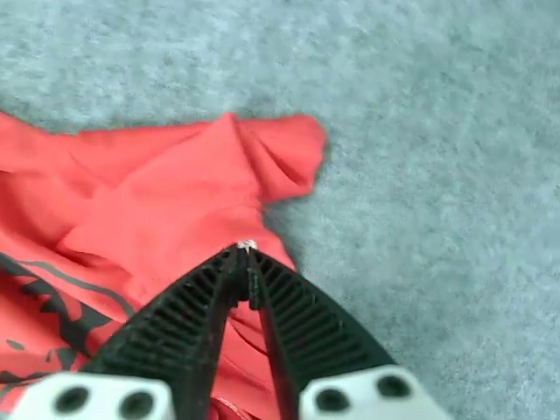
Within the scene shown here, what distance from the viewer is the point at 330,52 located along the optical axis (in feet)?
0.670

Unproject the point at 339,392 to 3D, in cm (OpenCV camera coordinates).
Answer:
(1.2, 3.6, 7.6)

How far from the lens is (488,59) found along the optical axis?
210 mm

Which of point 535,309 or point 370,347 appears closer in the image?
point 370,347

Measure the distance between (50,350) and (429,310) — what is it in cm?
21.1

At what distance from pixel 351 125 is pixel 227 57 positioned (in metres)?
0.074

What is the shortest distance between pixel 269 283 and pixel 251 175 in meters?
0.084

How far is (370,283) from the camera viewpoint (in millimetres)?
235

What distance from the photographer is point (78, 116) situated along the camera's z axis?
0.205m

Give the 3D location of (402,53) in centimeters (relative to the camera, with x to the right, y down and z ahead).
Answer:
(6.6, -7.8, 20.7)

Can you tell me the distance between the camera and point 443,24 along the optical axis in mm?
204

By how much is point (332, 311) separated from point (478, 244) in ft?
0.562

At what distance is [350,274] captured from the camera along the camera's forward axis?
23.3 cm

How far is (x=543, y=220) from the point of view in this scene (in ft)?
0.768

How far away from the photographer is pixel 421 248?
0.763 feet

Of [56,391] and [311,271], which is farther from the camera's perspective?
[311,271]

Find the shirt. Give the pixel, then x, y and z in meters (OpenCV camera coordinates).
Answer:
(157, 201), at (-0.057, -0.001, 0.192)

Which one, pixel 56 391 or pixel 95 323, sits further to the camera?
pixel 95 323
